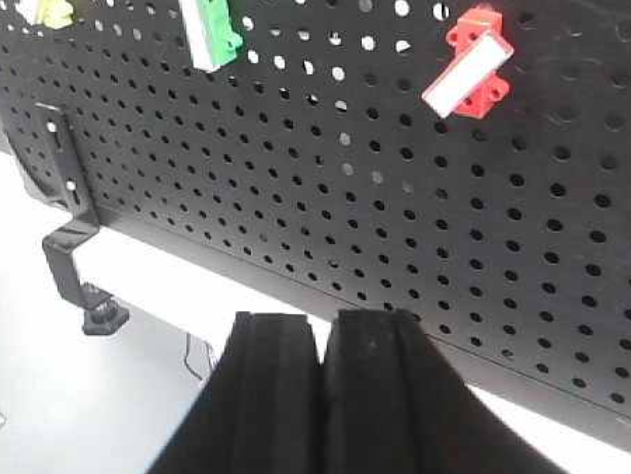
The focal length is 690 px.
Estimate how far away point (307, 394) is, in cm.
8.8
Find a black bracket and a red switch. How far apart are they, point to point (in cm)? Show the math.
Black bracket: at (104, 314), depth ≈ 52.6 cm
Red switch: at (469, 87), depth ≈ 24.3 cm
Gap across the image ≈ 25.5 cm
Depth gap = 52.6 - 24.3 = 28.3 cm
Distance = √(gap across the image² + depth gap²) = √(25.5² + 28.3²) = 38.1 cm
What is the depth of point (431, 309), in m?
0.334
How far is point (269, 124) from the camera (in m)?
0.335
